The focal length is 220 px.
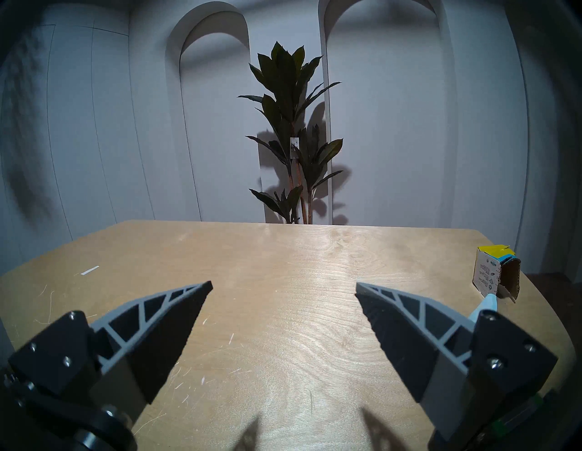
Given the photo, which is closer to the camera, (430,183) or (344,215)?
(430,183)

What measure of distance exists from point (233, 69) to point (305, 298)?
6.296ft

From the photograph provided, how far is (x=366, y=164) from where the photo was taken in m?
1.555

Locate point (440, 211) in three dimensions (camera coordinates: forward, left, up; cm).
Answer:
(147.1, -110.8, 9.2)

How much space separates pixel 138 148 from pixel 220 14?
1.363 metres

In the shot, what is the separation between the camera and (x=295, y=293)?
0.323m

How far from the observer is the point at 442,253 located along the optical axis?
38.7 centimetres

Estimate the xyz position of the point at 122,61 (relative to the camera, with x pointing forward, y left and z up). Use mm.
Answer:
(1583, 1435, 1437)

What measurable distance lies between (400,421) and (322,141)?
1.466 metres

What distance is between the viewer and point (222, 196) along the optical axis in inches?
79.47

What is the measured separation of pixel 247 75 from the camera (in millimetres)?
1608

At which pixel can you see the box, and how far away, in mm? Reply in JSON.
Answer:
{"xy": [496, 273], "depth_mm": 230}

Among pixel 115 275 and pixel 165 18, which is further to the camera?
pixel 165 18

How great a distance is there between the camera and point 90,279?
0.401 metres

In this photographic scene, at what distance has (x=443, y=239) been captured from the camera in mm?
438

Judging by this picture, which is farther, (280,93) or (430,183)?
(430,183)

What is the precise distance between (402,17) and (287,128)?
3.730 ft

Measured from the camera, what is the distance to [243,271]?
396mm
